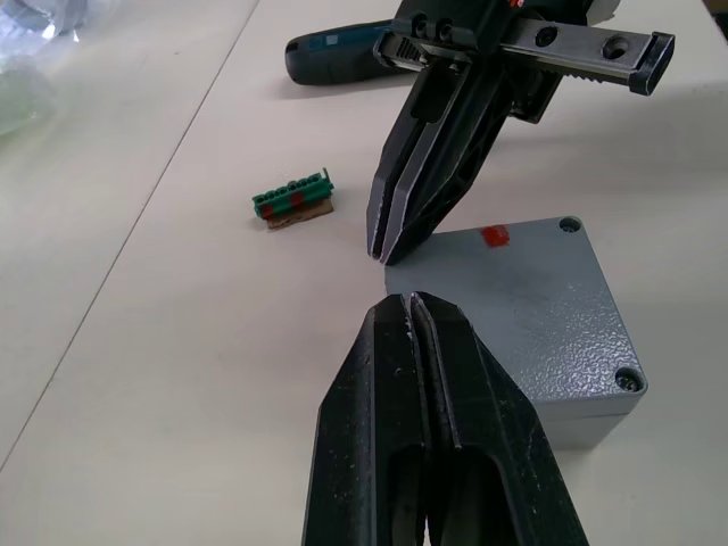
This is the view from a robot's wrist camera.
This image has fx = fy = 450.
What's the straight distance from the electric screwdriver at pixel (340,57) over to the small green connector block at pixel (294,205)?
around 5.3 in
the small green connector block at pixel (294,205) or the electric screwdriver at pixel (340,57) nearer to camera
the small green connector block
depth of point (443,42)
around 5.6 in
How far are point (324,188) and point (67,25) from each other?
around 16.6 in
